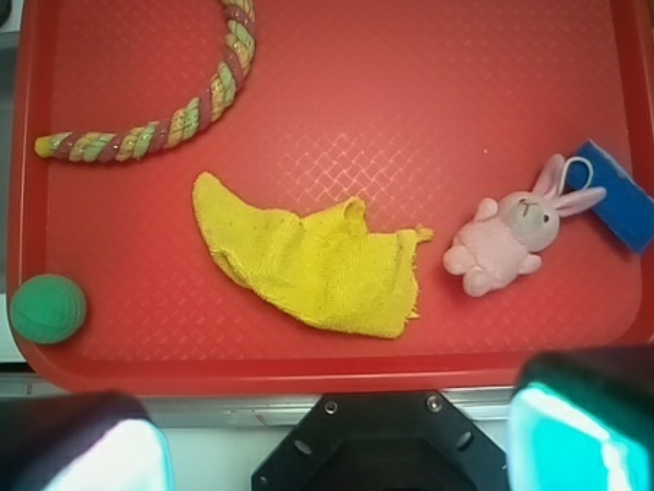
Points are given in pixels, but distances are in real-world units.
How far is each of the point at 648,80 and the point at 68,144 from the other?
369 mm

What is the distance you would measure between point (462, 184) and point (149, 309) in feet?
0.68

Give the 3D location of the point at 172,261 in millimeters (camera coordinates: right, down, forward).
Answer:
(-94, 10, 291)

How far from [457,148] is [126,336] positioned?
0.23 metres

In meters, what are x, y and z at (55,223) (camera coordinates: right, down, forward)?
(-0.168, -0.014, 0.294)

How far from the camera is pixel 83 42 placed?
1.010ft

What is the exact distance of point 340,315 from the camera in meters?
0.26

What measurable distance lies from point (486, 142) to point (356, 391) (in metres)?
0.17

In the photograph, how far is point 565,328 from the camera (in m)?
0.28

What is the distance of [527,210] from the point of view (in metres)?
0.27

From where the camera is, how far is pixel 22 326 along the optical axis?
26.2cm

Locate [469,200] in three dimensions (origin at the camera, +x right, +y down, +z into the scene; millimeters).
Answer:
(88, -28, 294)

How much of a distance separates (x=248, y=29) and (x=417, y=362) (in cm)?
22.8

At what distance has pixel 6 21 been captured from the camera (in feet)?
1.03

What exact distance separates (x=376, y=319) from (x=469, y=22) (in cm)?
20.3

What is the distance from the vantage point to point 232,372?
277 millimetres

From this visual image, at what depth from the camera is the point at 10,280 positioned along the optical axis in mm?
279

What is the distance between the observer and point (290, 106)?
302 mm
